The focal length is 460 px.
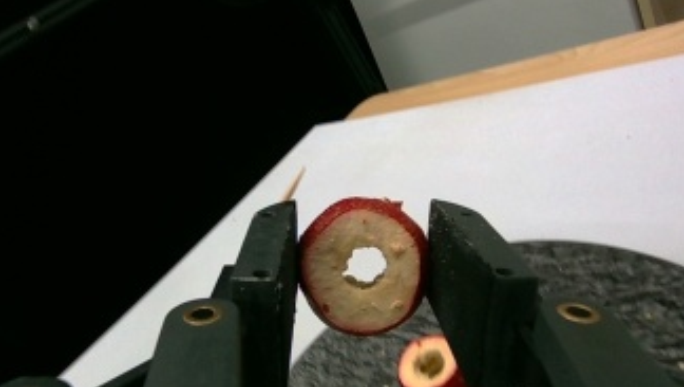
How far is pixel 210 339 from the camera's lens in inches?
2.41

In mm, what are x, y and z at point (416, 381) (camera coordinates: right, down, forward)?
(29, 74, 179)

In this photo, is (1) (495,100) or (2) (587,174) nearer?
(2) (587,174)

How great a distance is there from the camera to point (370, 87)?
167.6 cm

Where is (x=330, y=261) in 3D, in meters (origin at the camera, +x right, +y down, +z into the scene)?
(-0.002, 0.013, 0.085)

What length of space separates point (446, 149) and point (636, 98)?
0.436ft

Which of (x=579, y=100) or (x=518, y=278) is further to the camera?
(x=579, y=100)

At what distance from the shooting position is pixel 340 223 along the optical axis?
3.32 inches

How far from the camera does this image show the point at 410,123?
46.4 centimetres

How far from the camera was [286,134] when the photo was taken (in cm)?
159.2

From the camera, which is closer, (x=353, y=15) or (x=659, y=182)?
(x=659, y=182)

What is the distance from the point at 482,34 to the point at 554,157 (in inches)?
57.81

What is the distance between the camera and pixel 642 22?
1.36m

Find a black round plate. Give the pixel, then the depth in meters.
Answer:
[640,307], 0.167 meters

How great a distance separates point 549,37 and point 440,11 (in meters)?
0.38

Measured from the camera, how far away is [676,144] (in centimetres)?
24.6

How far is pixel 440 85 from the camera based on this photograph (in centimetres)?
55.0

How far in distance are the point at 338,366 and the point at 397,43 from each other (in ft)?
5.73
